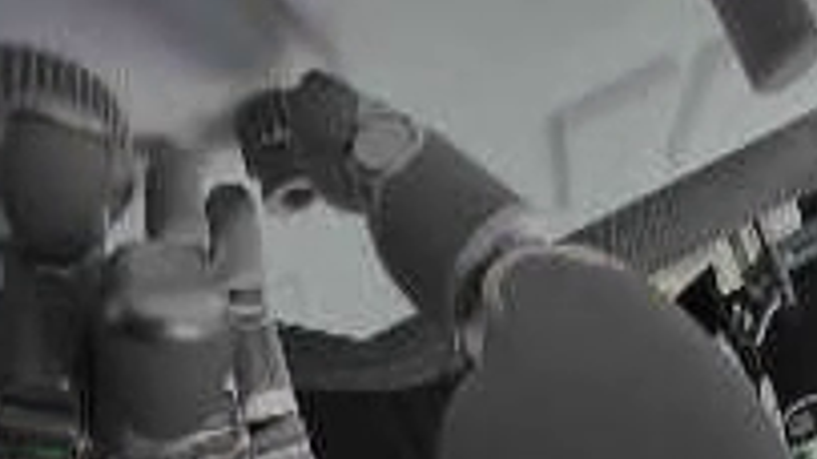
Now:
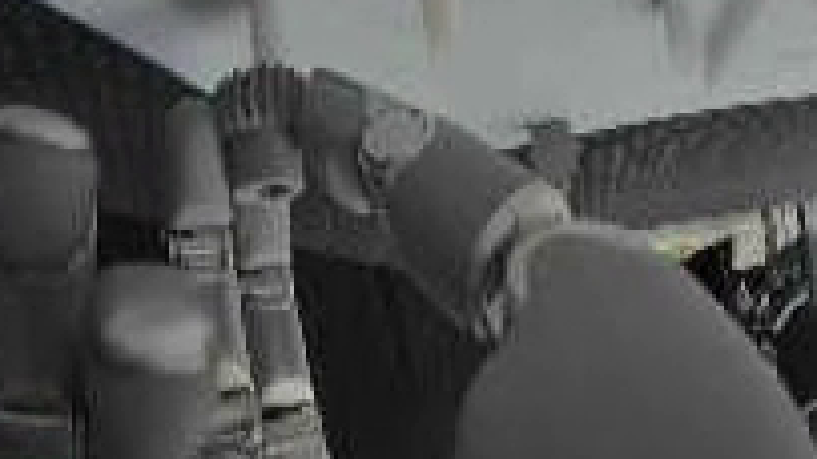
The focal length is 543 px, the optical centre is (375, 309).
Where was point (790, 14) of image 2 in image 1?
[595, 178]
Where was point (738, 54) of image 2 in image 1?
[578, 203]
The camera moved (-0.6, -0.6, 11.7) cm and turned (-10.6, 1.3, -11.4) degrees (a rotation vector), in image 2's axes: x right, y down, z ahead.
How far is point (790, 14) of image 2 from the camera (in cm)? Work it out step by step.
In image 1: (595, 178)
Lens distortion: too large to triangulate
Estimated depth ≈ 12.0 cm
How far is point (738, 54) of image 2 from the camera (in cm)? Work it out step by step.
In image 1: (578, 203)
Lens distortion: too large to triangulate
Estimated depth ≈ 14.7 cm
